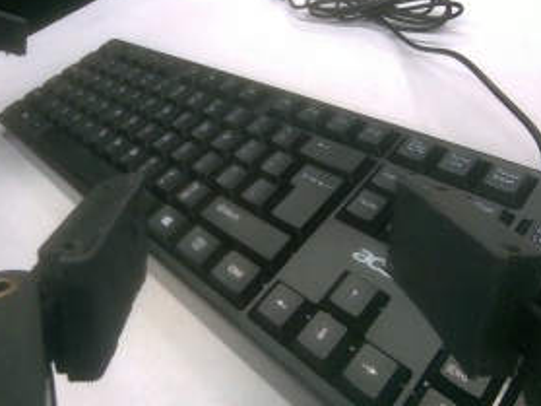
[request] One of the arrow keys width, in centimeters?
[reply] 1.4 cm
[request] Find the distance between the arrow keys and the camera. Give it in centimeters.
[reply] 14.4 cm
